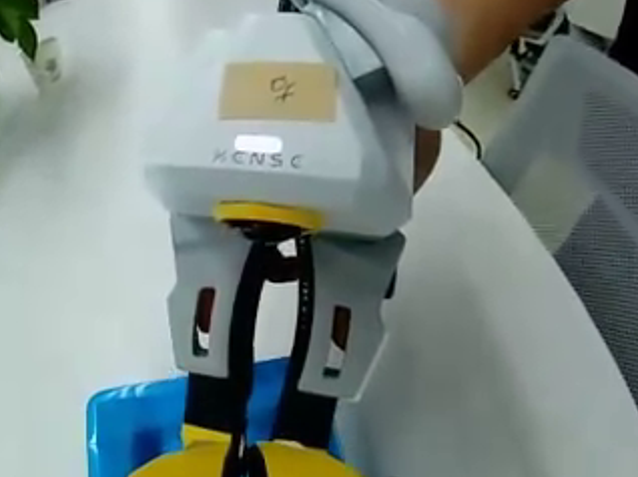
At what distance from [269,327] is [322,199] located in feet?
0.663

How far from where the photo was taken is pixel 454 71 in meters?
0.095

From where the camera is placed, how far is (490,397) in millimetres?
245

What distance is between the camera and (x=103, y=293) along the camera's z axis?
0.293 meters

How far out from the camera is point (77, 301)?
0.940ft

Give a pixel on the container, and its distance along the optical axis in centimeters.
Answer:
(115, 427), 19.2 centimeters

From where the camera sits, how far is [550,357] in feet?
0.863

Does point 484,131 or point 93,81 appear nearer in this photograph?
point 93,81

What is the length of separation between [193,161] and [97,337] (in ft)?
0.777

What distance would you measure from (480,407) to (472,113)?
2.025 m

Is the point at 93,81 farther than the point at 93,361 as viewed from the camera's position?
Yes

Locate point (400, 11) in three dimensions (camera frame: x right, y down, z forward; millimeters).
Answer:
(21, -53, 88)

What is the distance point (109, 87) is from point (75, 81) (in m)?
0.098

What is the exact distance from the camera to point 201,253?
0.151 metres

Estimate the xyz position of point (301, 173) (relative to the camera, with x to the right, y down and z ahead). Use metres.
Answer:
(-0.003, -0.013, 0.087)

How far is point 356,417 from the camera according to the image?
0.780 feet

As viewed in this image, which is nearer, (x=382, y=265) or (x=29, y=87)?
(x=382, y=265)

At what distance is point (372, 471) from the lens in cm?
21.4
